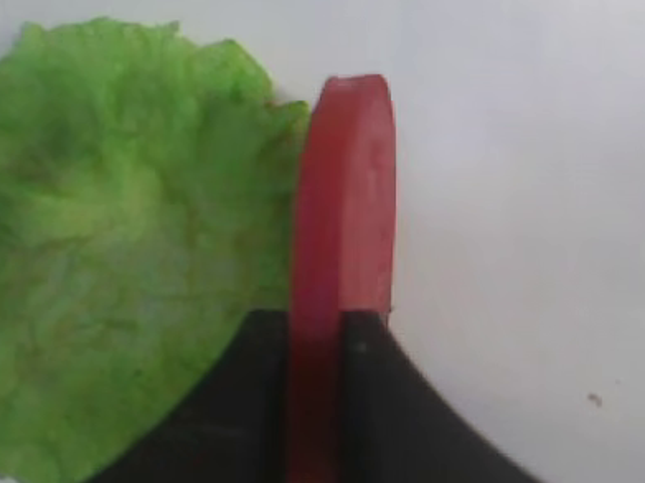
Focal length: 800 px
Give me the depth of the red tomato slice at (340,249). 0.113m.
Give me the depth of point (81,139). 0.217m.
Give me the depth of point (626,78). 0.197m.
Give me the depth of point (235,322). 0.218m.
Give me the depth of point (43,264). 0.223m.
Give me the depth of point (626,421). 0.216m.
